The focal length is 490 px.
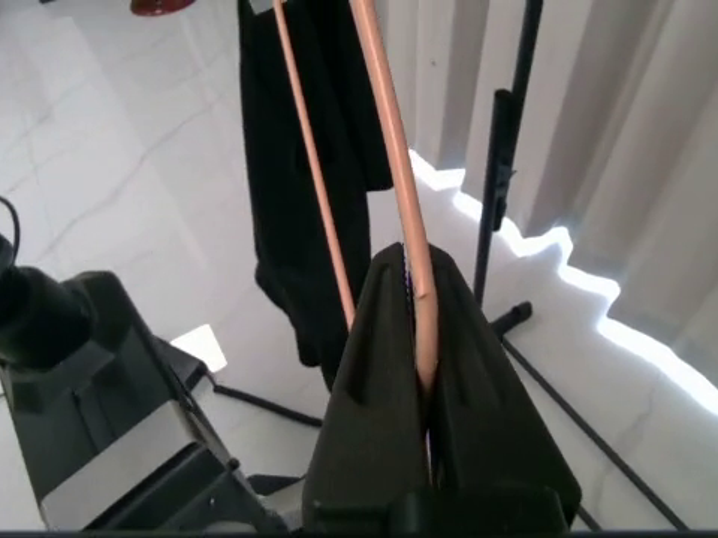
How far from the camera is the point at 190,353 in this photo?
1.34m

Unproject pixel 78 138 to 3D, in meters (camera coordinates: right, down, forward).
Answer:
(-1.121, -0.524, 1.952)

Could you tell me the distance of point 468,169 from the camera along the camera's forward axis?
59.10 inches

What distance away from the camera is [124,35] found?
233.8cm

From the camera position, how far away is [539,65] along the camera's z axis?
1099 mm

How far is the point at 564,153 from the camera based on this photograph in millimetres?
1194

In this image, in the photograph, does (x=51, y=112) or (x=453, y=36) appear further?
(x=51, y=112)

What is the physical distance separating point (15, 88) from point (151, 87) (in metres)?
0.72

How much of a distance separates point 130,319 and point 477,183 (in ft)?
3.91

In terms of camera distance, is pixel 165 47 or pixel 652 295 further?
pixel 165 47

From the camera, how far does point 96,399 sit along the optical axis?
0.47 metres

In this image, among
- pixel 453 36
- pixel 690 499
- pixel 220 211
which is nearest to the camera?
pixel 690 499

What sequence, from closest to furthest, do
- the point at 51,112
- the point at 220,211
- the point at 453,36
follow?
1. the point at 453,36
2. the point at 220,211
3. the point at 51,112

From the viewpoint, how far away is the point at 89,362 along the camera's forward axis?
0.49 meters

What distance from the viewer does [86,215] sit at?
1693 mm

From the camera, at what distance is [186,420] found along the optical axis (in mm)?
448

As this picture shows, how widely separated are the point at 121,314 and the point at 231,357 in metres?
0.82

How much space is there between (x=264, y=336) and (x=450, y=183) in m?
0.76

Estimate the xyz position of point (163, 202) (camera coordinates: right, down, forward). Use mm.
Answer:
(-665, -228, 1669)

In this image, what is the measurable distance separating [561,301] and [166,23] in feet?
7.22

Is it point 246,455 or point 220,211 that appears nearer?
point 246,455

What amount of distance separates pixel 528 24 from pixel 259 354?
3.305ft

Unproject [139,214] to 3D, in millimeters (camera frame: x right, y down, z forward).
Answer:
(-742, -186, 1658)
